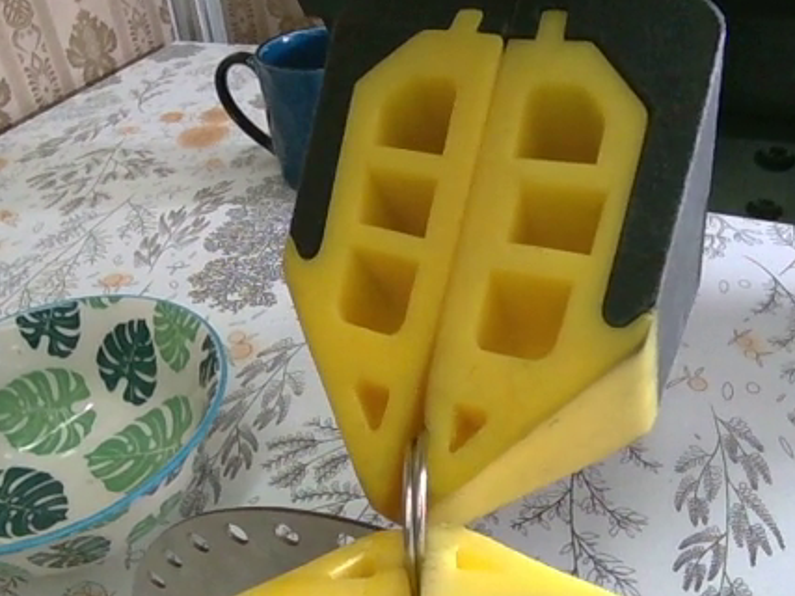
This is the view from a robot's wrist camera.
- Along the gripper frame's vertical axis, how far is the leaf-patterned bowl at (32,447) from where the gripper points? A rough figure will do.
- 11 centimetres down
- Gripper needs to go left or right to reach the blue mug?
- left
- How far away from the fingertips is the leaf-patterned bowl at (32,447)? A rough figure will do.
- approx. 25 centimetres
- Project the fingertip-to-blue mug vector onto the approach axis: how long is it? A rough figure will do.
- approx. 36 centimetres
